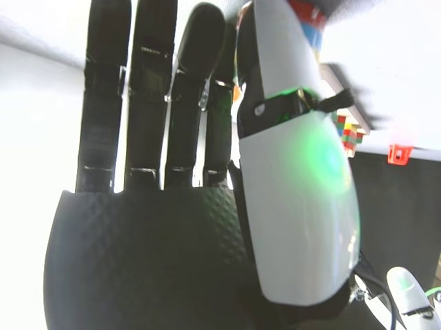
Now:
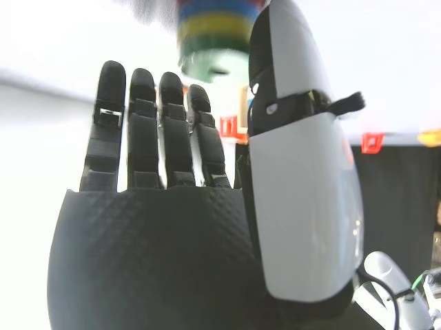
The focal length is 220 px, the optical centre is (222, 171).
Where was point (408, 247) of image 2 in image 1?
[413, 262]
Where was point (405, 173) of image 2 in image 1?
[421, 188]
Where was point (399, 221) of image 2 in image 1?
[408, 235]
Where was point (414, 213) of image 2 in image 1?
[424, 229]
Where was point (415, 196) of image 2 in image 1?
[428, 213]
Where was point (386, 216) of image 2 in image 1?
[396, 229]
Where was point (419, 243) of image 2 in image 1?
[425, 259]
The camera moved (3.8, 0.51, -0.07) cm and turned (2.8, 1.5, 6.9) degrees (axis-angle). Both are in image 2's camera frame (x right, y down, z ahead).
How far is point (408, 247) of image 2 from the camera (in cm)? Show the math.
Match in image 1: (413, 262)
Lens distortion: too large to triangulate
Depth by eye: about 83.9 cm
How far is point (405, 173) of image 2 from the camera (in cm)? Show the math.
Match in image 1: (421, 188)
Lens distortion: too large to triangulate
Depth by eye: about 87.6 cm
